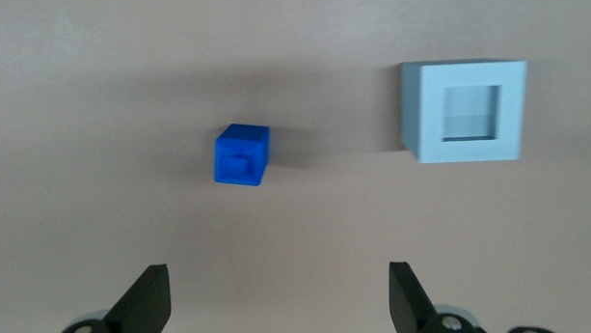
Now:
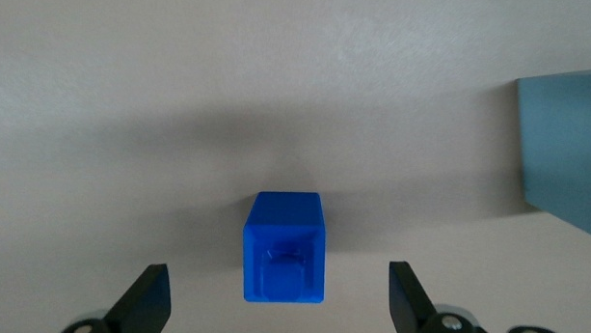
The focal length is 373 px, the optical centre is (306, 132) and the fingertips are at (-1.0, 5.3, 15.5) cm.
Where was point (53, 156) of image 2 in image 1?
[100, 91]
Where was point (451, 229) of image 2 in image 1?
[352, 157]
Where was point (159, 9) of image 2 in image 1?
out of view
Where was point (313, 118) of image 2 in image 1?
[269, 78]
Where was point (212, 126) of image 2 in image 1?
[203, 79]
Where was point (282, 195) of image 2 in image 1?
[245, 126]
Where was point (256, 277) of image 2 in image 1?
[220, 166]
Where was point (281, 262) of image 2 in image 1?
[234, 158]
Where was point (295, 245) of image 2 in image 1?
[244, 151]
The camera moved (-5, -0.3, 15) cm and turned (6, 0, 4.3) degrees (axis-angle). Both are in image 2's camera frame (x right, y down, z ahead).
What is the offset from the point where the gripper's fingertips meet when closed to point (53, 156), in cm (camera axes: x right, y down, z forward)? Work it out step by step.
Same point in image 1: (100, 91)
Lens distortion: small
Corrected for the turn = (100, 91) rotated by (-6, 0, -4.3) degrees = (100, 146)
Shift in x = 100 − 53 = 47 px
Pixels from centre = 100 − 306 = -206 px
Depth = (focal length × move right − pixels from centre × move ahead) ÷ shift = (373 × (-5) − (-206) × 15) ÷ 47 = (-1865 − (-3090)) ÷ 47 = 1225 ÷ 47 = 26.1 cm
Right of the camera ≈ -17.9 cm
Down from the camera ≈ 1.7 cm
From the fingertips = (right, down, depth) − fingertips = (-17.9, 1.7, 26.1) − (-1.0, 5.3, 15.5) = (-16.9, -3.6, 10.6) cm
Would the fingertips close on that exact spot? no
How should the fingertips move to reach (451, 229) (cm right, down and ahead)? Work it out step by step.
Same point in image 1: (352, 157)
Lens distortion: small
Corrected for the turn = (352, 157) rotated by (-6, 0, -4.3) degrees = (356, 193)
Shift in x = 356 − 451 = -95 px
Pixels from centre = 356 − 306 = 50 px
Depth = (focal length × move right − pixels from centre × move ahead) ÷ shift = (373 × (-5) − 50 × 15) ÷ (-95) = (-1865 − 750) ÷ (-95) = -2615 ÷ (-95) = 27.5 cm
Right of the camera = (x − centre x) × depth ÷ focal length = (451 − 306) × 27.5 ÷ 373 = 10.7 cm
Down from the camera = (y − centre y) × depth ÷ focal length = (229 − 132) × 27.5 ÷ 373 = 7.2 cm
From the fingertips = (right, down, depth) − fingertips = (10.7, 7.2, 27.5) − (-1.0, 5.3, 15.5) = (11.7, 1.9, 12.0) cm
Would the fingertips close on that exact spot? no
